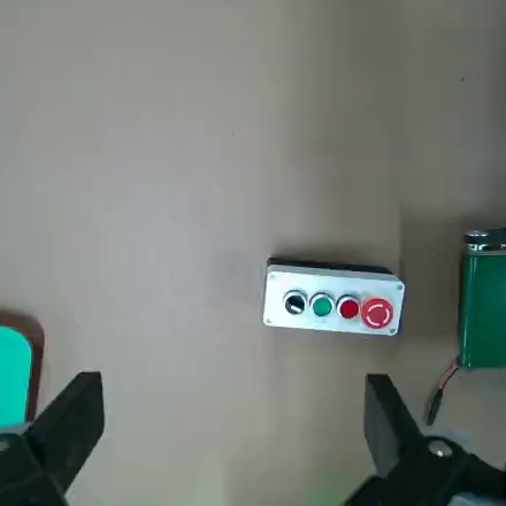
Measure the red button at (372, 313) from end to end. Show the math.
True size ≈ 3.7 cm
Endpoints: (361, 313), (392, 313)
Apparent size = 392 − 361 = 31 px
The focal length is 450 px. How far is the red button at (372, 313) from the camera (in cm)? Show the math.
Distance from the camera = focal length × true size ÷ apparent size = 450 × 3.7 ÷ 31 = 53.7 cm
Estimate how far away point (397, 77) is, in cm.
56.5
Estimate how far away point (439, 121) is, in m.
0.576
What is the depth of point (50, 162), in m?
0.582
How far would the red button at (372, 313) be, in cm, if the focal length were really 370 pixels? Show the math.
Distance from the camera = focal length × true size ÷ apparent size = 370 × 3.7 ÷ 31 = 44.2 cm
